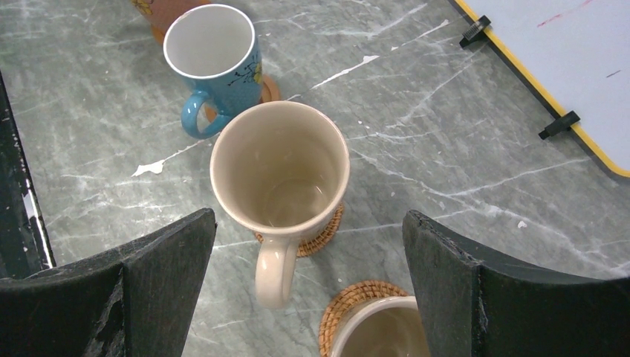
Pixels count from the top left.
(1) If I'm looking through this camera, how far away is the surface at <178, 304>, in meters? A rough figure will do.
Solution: 0.11
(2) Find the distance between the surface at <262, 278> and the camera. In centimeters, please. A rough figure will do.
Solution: 20
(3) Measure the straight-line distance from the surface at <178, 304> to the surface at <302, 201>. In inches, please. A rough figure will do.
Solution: 9
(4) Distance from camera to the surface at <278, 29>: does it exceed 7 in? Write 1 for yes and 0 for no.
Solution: 1
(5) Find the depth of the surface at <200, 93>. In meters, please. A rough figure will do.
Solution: 0.29
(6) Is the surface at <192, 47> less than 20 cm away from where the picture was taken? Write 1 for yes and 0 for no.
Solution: 0
